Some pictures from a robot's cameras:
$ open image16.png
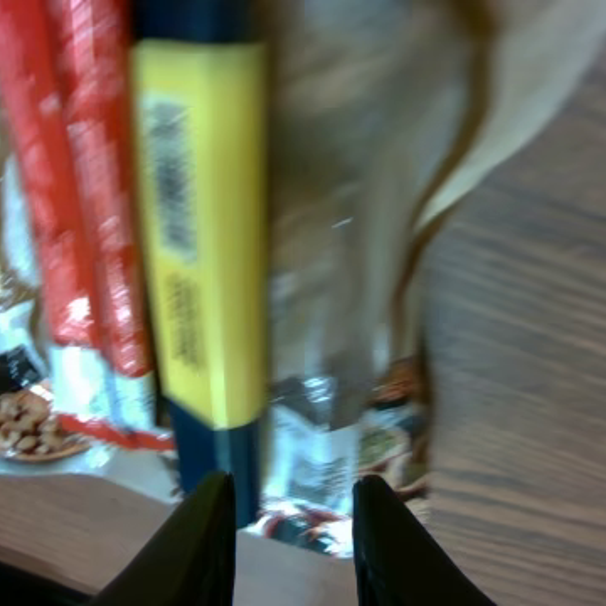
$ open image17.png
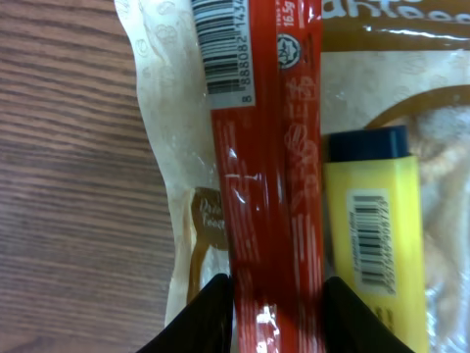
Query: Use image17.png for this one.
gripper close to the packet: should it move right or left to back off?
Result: Left.
